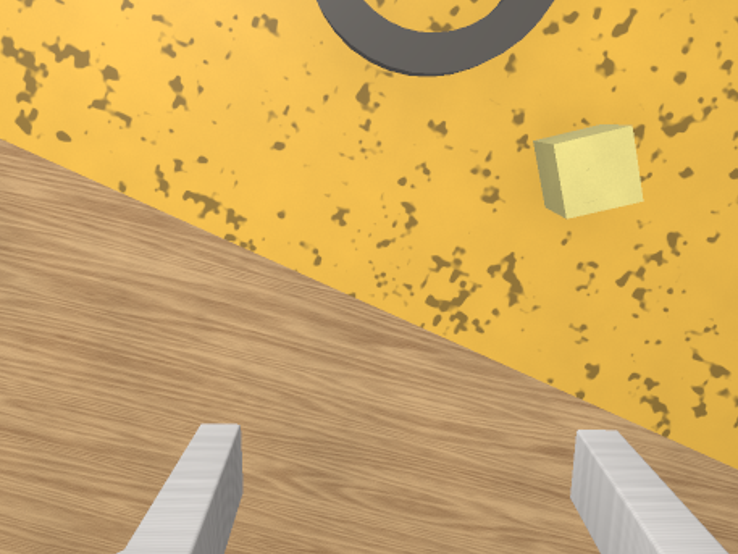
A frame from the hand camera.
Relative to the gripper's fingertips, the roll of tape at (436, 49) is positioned 0.8 inches to the right, 3.7 inches up and 5.9 inches forward.
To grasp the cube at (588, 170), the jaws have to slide right.
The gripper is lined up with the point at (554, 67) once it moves 3.0 inches to the right and 3.4 inches up.
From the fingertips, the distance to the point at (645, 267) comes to 8.4 inches.
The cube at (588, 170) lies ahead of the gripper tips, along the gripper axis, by 5.5 inches.
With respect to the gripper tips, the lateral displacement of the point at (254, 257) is 2.4 inches to the left.
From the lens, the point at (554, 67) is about 10.6 inches away.
